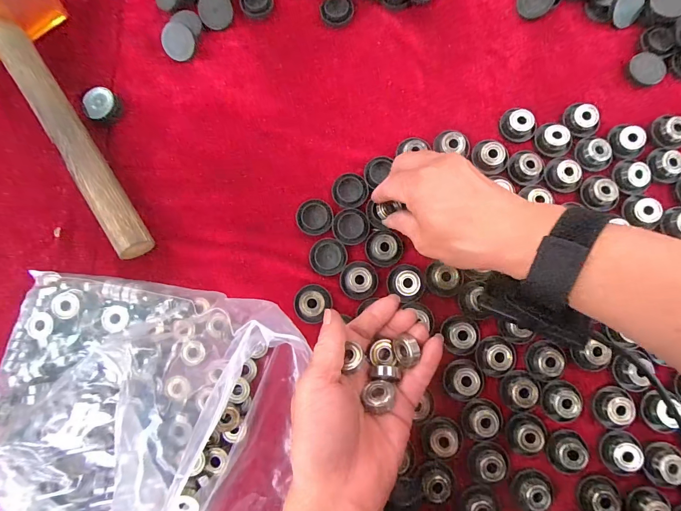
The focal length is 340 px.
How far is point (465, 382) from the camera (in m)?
0.277
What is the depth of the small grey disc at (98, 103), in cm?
32.8
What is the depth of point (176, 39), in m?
0.328
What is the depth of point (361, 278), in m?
0.292
